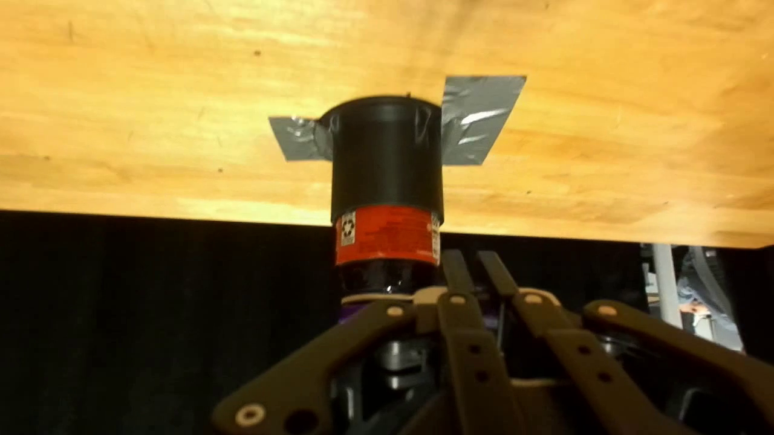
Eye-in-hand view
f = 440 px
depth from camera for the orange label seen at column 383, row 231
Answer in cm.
Approximately 27.3 cm.
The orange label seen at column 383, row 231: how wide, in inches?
1.3 in, roughly.
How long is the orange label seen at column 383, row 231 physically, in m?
Approximately 0.067 m.
